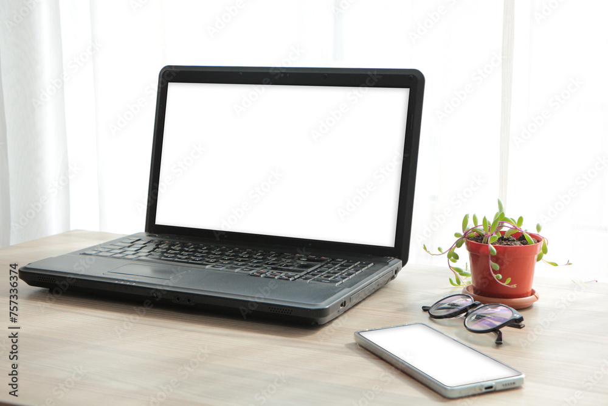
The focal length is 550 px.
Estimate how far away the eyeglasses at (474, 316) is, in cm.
70.9
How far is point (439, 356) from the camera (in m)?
0.59
